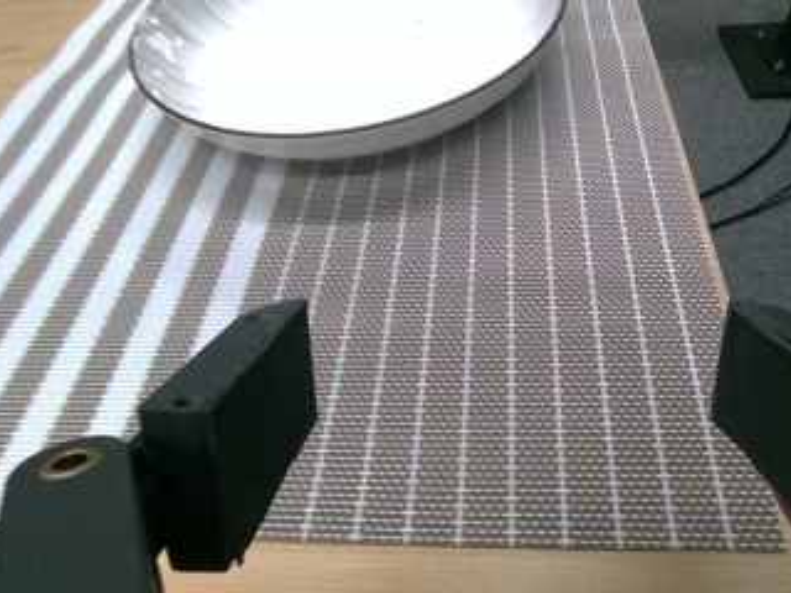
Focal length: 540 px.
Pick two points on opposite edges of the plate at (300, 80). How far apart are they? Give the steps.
Actual span ≈ 14.7 cm
Opposite edges: (137, 80), (522, 80)
Apparent span = 522 - 137 = 385 px
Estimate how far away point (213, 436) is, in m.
0.063
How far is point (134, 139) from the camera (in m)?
0.235
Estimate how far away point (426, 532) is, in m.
0.132
